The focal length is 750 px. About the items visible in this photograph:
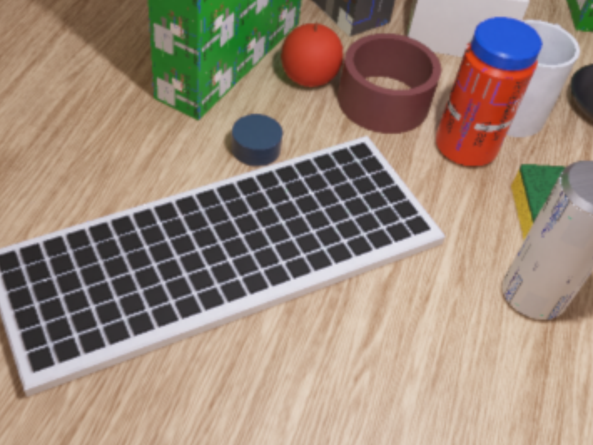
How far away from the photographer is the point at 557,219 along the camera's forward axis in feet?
1.76

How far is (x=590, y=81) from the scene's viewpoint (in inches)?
31.46

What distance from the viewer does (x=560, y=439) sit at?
548 millimetres

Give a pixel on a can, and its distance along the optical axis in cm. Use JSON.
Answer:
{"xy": [568, 238], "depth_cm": 53.6}

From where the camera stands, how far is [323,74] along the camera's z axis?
2.415 ft

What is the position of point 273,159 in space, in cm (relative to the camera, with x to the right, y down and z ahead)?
(-2.2, -5.7, 69.1)

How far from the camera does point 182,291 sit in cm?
57.4

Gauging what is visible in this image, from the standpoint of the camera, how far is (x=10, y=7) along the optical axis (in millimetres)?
805

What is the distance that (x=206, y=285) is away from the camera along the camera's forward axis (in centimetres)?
58.0

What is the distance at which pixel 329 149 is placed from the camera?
0.69 meters

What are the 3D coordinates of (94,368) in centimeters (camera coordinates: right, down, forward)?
(-14.8, 10.7, 53.6)

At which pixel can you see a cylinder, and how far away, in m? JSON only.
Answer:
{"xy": [256, 139], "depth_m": 0.679}
